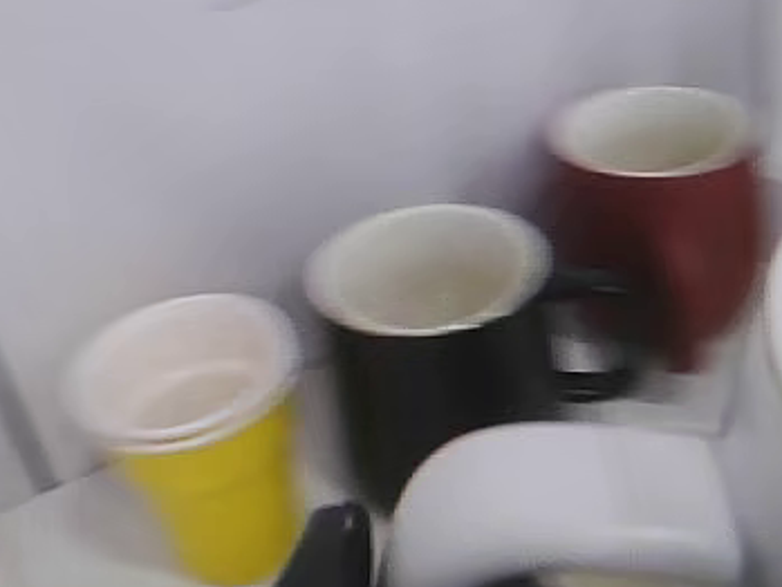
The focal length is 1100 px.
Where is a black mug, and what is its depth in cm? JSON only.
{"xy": [429, 294], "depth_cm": 41.3}
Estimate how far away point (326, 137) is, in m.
0.45
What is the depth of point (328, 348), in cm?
37.9
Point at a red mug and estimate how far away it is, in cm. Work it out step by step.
Location: (653, 189)
Opposite edges: (547, 229), (760, 229)
Apparent size = 760 − 547 = 213 px
True size ≈ 8.3 cm
Depth = focal length × true size ÷ apparent size = 1100 × 8.3 ÷ 213 = 42.9 cm
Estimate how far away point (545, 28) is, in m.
0.49
